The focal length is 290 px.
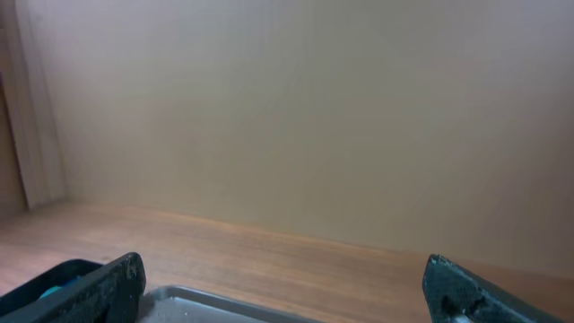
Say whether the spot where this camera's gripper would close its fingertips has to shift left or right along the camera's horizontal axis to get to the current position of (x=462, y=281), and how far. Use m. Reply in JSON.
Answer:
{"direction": "right", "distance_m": 0.047}

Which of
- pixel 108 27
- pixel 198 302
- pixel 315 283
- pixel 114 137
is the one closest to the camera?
pixel 198 302

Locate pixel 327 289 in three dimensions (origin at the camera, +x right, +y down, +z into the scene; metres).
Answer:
(0.079, 0.234, 0.527)

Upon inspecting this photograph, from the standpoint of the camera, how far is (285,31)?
1.996 ft

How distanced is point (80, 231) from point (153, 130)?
1.033ft

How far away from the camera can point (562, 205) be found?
52.4cm

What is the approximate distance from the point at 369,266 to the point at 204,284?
328mm

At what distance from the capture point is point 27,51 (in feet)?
2.742

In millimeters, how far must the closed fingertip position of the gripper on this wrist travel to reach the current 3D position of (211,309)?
448

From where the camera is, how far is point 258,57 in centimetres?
64.1

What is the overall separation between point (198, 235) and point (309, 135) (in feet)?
1.206

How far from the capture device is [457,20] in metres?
0.506

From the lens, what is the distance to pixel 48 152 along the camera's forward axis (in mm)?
913

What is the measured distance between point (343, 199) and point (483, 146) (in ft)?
0.960

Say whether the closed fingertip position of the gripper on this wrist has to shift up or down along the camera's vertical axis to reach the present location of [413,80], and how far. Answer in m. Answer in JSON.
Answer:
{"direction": "up", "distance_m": 0.188}

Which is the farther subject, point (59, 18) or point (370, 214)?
point (59, 18)

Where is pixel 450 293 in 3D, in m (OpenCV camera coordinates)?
(0.046, 0.037, 0.080)

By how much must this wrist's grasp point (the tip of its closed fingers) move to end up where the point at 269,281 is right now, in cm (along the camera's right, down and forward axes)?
(-2.8, 19.4, 45.4)

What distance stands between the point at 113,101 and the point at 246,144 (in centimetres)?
42.0

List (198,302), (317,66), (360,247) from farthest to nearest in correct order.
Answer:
1. (360,247)
2. (317,66)
3. (198,302)

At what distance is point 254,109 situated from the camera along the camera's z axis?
675 mm

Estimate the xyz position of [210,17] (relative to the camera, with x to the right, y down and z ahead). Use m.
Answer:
(-0.168, -0.323, 0.654)

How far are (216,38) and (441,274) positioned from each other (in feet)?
2.255

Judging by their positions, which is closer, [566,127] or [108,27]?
[566,127]

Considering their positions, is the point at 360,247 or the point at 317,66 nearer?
the point at 317,66

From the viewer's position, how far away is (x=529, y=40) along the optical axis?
481mm

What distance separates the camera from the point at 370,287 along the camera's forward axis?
1.751 ft
